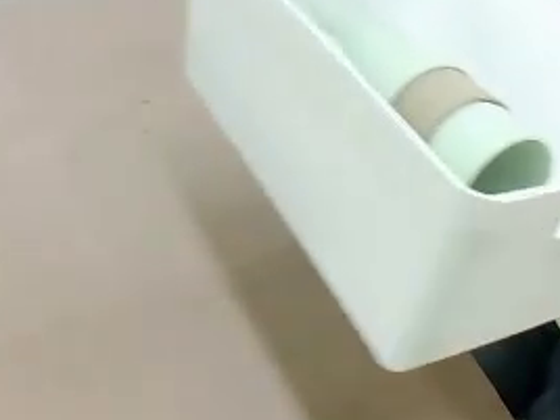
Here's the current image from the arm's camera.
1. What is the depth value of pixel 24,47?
roughly 36.0 inches
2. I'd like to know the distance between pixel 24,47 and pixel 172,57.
roughly 7.7 inches
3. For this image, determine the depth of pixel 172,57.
roughly 36.9 inches
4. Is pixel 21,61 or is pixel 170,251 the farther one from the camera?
pixel 21,61
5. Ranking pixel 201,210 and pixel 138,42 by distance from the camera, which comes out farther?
pixel 138,42
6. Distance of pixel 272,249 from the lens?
roughly 27.6 inches
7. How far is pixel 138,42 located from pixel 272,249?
roughly 15.9 inches
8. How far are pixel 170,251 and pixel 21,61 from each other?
roughly 15.0 inches
